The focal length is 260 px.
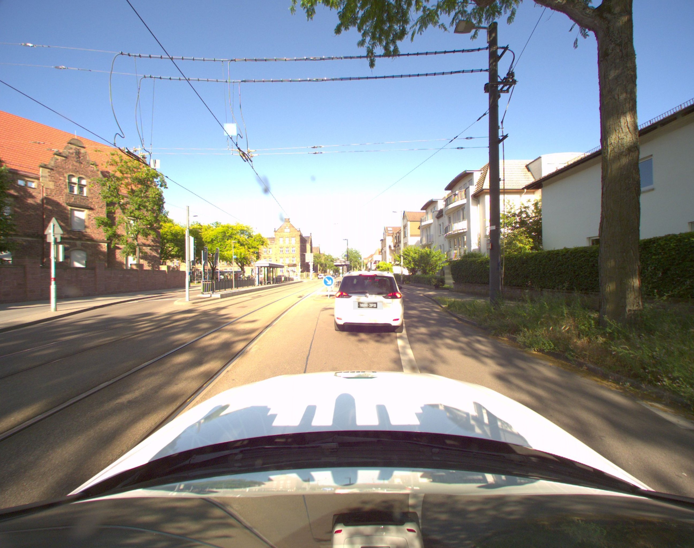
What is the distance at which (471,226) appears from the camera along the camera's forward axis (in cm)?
2468

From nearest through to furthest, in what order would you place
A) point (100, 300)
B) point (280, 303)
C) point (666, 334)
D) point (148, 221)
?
point (666, 334)
point (280, 303)
point (100, 300)
point (148, 221)

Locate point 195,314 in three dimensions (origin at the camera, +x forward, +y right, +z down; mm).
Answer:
(10739, -6448, 1705)

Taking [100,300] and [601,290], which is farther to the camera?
[100,300]

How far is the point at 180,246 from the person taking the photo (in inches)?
2174

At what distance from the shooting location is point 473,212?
24669 millimetres

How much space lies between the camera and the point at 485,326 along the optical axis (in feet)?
22.6

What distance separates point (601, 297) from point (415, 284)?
2453 centimetres

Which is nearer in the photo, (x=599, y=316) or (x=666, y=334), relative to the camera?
(x=666, y=334)

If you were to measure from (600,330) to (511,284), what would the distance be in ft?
28.3

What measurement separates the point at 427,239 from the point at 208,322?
3397 centimetres

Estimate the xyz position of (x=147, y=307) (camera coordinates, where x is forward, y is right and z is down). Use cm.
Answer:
(1301, -1023, 175)

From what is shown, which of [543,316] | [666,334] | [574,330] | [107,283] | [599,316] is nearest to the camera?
[666,334]

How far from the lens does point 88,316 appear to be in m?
10.4

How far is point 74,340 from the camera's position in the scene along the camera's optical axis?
6673 mm

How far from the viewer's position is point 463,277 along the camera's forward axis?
17.5 meters

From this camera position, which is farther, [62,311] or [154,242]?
[154,242]

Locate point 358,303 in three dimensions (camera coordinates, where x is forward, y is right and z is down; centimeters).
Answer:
(646, 16, 77)

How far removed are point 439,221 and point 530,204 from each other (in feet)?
49.6

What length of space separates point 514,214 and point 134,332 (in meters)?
22.2

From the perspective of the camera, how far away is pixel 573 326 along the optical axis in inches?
198

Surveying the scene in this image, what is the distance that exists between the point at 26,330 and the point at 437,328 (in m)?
12.6

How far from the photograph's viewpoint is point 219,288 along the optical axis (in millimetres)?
21794
